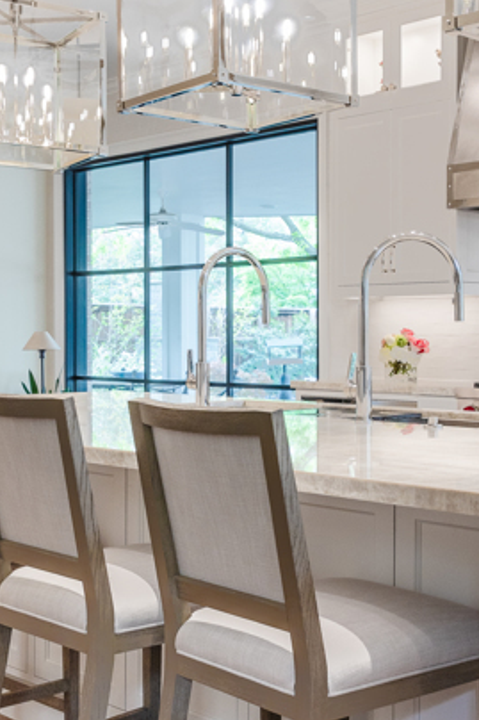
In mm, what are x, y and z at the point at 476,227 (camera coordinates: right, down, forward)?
(1200, -672, 5447)

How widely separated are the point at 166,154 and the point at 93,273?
120 centimetres

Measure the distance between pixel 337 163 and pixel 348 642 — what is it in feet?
14.9

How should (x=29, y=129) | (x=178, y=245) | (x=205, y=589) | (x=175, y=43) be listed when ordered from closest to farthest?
(x=205, y=589), (x=175, y=43), (x=29, y=129), (x=178, y=245)

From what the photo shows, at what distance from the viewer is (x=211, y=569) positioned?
178cm

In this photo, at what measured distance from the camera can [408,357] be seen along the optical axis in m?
5.81

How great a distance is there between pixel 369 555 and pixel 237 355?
17.5ft

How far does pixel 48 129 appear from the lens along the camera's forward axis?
379cm

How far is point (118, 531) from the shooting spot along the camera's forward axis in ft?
9.39

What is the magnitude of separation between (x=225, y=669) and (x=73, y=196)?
7.30 meters

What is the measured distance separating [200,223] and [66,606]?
587cm

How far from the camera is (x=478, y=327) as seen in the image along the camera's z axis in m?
5.72

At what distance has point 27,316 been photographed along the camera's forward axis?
28.7 ft

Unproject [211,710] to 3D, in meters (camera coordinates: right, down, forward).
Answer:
(-0.07, 0.84, 2.58)

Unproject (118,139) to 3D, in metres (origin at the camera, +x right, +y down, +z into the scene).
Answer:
(-0.88, -1.62, 8.23)

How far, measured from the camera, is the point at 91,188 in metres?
8.67

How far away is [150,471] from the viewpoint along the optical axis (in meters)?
1.85

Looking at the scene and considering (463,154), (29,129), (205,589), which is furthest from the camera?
(463,154)

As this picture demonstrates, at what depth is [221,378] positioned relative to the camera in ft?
24.7

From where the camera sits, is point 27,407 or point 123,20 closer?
point 27,407

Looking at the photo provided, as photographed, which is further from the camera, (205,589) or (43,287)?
(43,287)

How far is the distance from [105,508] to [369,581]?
102cm

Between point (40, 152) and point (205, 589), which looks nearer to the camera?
point (205, 589)
